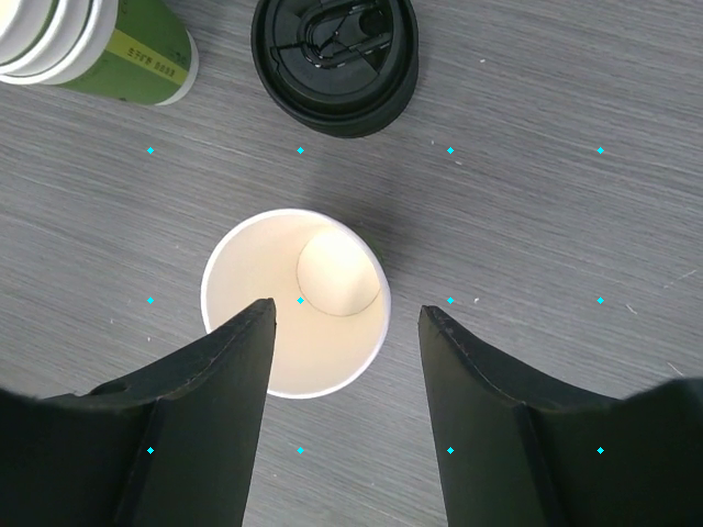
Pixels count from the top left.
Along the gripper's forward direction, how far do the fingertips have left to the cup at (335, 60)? 13.7 cm more.
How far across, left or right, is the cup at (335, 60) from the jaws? It comes to 0.7 cm to the left.
